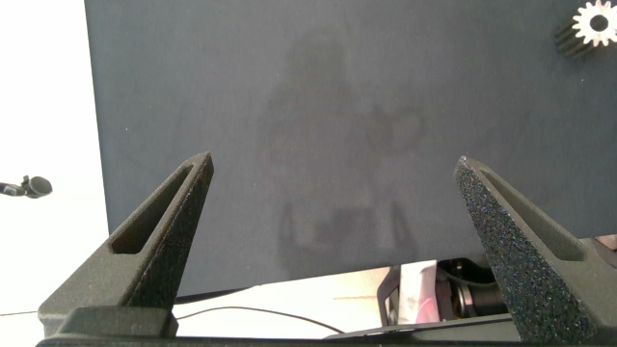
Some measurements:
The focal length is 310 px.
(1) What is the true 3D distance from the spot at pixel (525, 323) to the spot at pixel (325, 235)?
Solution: 0.236 m
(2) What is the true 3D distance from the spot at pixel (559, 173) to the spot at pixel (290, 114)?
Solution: 0.268 m
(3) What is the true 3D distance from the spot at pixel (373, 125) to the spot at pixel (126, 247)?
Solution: 0.271 m
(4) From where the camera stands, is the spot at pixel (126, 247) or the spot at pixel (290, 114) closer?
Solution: the spot at pixel (126, 247)
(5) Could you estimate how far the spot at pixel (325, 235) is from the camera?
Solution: 0.315 m
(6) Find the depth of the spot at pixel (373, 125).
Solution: 0.318 m
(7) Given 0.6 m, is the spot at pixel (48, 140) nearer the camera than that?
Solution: yes
